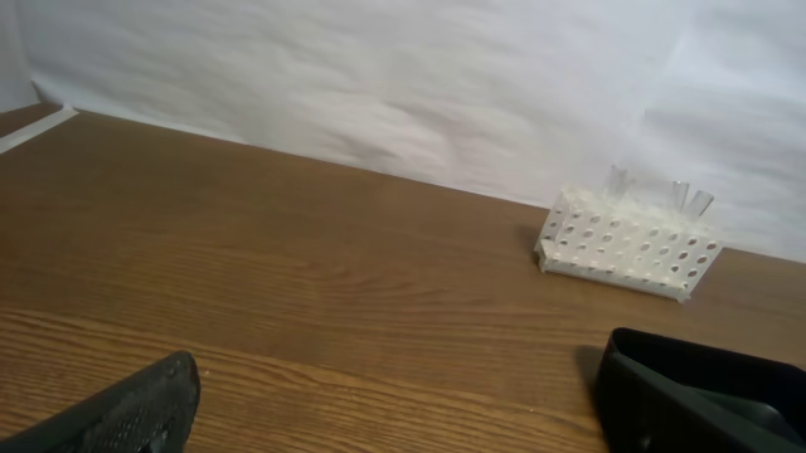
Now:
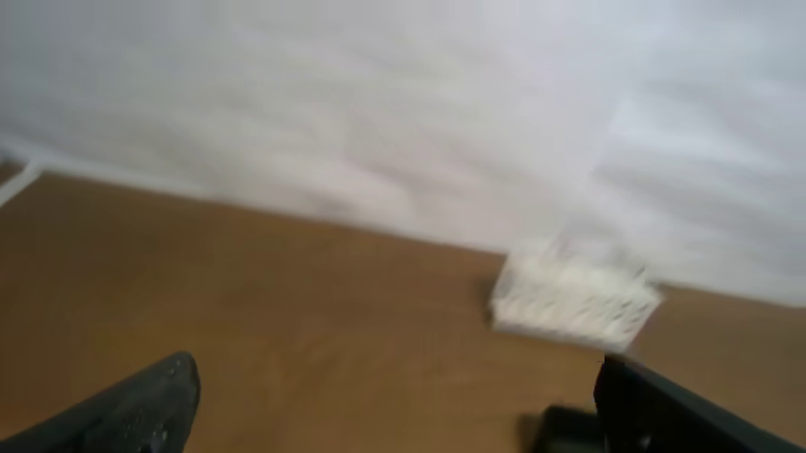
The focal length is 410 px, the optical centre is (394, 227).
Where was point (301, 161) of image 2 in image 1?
[339, 103]
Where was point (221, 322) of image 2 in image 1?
[258, 244]
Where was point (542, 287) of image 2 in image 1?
[599, 219]
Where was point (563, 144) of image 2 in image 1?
[615, 83]
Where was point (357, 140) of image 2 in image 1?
[397, 79]
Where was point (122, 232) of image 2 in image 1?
[156, 164]
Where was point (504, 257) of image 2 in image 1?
[547, 209]
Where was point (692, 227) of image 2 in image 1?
[752, 179]
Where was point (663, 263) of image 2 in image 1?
[718, 221]
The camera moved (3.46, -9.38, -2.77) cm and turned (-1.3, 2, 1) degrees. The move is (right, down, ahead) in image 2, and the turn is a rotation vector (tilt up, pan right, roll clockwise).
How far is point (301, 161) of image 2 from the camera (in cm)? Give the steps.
In image 1: (339, 103)
Lens distortion: small
Corrected for the turn = (339, 103) rotated by (1.3, -2, -1) degrees = (322, 93)
Shift in y = 93 - 161 = -68 px
Pixels from centre = 93 - 227 = -134 px
Depth = (focal length × move down - pixels from centre × move ahead) / shift = (410 × (-9.38) - (-134) × (-2.77)) / (-68) = (-3845.8 - 371.18) / (-68) = -4216.98 / (-68) = 62.0 cm
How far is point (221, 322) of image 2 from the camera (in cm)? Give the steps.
In image 1: (258, 244)
Lens distortion: small
Corrected for the turn = (258, 244) rotated by (1.3, -2, -1) degrees = (242, 237)
Shift in y = 237 - 322 = -85 px
Pixels from centre = 237 - 227 = 10 px
Depth = (focal length × move down - pixels from centre × move ahead) / shift = (410 × (-9.38) - 10 × (-2.77)) / (-85) = (-3845.8 - (-27.7)) / (-85) = -3818.1 / (-85) = 44.9 cm
